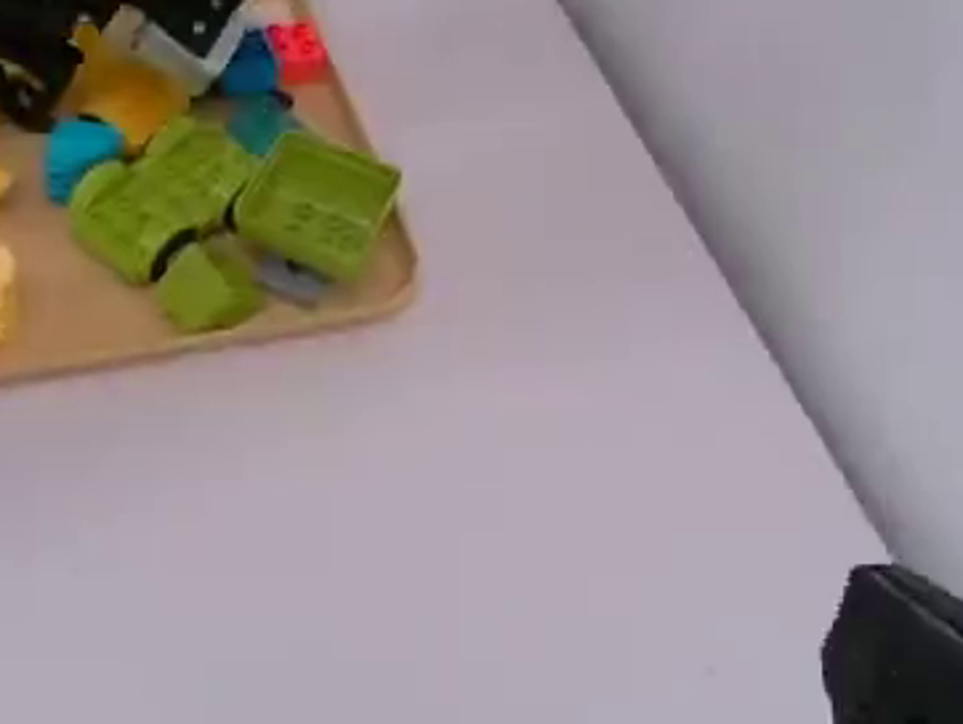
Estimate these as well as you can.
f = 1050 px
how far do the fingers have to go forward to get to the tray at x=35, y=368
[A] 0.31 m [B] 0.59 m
[A]

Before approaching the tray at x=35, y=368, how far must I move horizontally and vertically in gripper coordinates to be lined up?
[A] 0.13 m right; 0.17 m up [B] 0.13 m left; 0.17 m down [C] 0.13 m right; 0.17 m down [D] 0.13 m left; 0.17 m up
[B]

